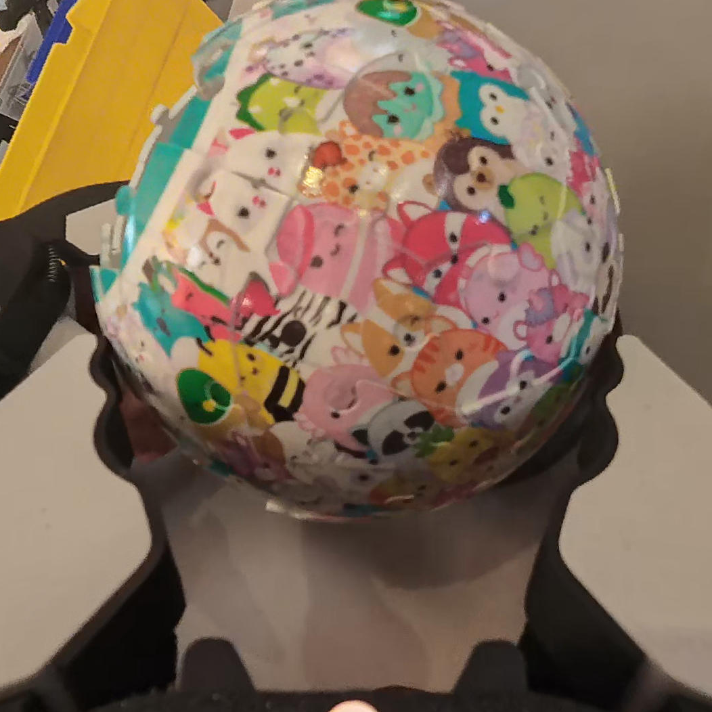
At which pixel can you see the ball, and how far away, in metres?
(364, 247), 0.089 metres

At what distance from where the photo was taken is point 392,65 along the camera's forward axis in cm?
9.4

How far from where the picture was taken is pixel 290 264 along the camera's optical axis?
0.297 feet

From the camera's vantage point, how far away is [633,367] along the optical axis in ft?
0.349

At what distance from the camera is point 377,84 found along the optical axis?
0.093 m

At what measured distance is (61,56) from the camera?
56.5 centimetres

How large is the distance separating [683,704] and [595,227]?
78 mm

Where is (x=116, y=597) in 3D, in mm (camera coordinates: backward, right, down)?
(-65, -28, 29)

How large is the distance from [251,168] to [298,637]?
0.613 feet

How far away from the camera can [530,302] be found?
0.096 m

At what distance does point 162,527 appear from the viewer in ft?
0.245

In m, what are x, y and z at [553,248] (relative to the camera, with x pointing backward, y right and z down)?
(-0.096, 0.035, -0.019)

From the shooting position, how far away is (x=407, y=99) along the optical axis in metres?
0.092
